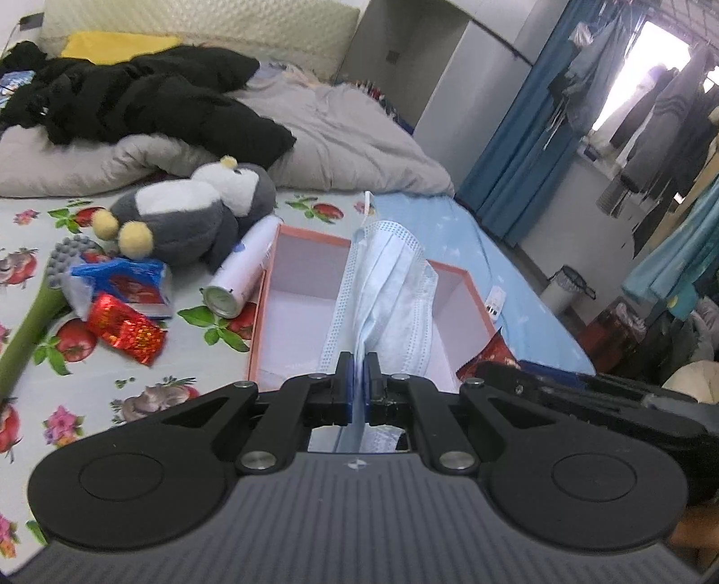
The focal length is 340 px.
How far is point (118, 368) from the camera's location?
0.323 m

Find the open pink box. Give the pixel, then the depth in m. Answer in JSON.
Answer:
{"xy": [300, 238], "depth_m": 0.453}

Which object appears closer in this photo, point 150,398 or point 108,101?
point 150,398

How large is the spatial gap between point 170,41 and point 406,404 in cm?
190.5

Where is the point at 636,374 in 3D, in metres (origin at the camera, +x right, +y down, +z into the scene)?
(1.280, 0.425, 1.117)

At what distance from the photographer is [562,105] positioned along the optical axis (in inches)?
48.83

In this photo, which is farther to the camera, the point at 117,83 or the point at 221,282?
the point at 117,83

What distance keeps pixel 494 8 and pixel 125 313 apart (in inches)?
86.54

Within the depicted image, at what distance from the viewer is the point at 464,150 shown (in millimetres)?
2248

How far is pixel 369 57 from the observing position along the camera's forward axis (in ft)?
5.969

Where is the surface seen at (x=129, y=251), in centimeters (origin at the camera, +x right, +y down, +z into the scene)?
(-28.5, -3.9, 34.7)

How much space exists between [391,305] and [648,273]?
1262 mm

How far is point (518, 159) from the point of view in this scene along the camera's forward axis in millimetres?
2129

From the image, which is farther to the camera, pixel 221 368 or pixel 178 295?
pixel 178 295

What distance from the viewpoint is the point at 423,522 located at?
43mm

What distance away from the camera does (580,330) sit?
1872 millimetres

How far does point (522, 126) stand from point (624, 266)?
122.1cm

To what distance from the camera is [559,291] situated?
1921mm
